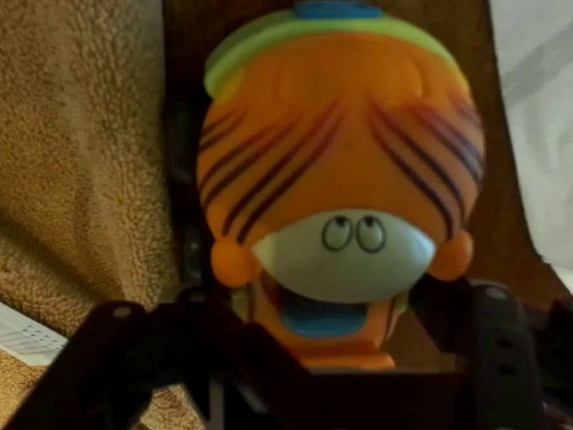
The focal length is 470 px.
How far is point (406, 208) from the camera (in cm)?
11.7
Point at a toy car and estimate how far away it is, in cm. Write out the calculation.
Position in the image: (340, 160)
Edge pixels: (196, 173), (478, 196)
Size in the image = √((478 − 196)² + (196 − 173)²) = 283 px
Real size ≈ 7.5 cm
Distance = focal length × real size ÷ size in the image = 470 × 7.5 ÷ 283 = 12.5 cm
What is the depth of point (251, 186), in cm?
12.0
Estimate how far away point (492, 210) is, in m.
0.188
